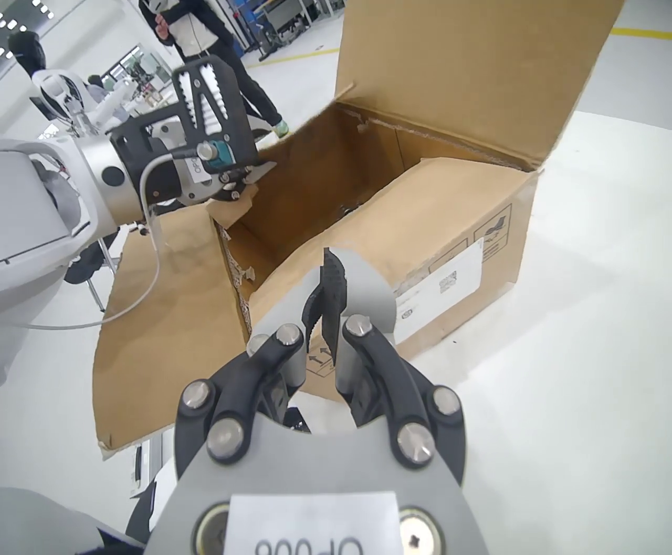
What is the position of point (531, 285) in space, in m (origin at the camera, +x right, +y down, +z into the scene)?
(0.220, 0.021, 0.265)

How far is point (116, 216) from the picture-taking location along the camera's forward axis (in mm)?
210

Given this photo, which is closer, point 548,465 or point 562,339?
point 548,465

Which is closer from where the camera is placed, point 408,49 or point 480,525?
point 480,525

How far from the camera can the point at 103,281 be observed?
7.420 feet

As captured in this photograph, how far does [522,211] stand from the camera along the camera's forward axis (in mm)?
177

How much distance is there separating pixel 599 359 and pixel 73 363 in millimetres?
2815

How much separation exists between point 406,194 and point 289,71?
3.98m

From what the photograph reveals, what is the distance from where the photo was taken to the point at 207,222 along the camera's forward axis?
1.015 ft

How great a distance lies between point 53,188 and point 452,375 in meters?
0.39

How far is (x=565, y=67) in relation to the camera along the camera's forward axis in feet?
0.43

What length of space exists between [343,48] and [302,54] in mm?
4088

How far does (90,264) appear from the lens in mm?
1555

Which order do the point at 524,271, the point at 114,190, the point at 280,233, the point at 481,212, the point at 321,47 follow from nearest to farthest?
1. the point at 481,212
2. the point at 114,190
3. the point at 524,271
4. the point at 280,233
5. the point at 321,47

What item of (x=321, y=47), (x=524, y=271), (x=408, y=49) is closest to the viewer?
(x=408, y=49)

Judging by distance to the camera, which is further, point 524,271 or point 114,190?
point 524,271

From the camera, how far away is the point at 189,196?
250 mm

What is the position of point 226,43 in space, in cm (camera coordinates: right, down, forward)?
(-79.9, -172.6, 186.7)

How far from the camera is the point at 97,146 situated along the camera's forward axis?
0.18 m

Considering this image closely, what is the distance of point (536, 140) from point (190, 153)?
9.17 inches

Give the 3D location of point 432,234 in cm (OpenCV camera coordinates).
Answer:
(7.1, -2.1, 17.3)

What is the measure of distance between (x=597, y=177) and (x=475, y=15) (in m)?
0.27

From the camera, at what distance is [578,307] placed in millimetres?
234
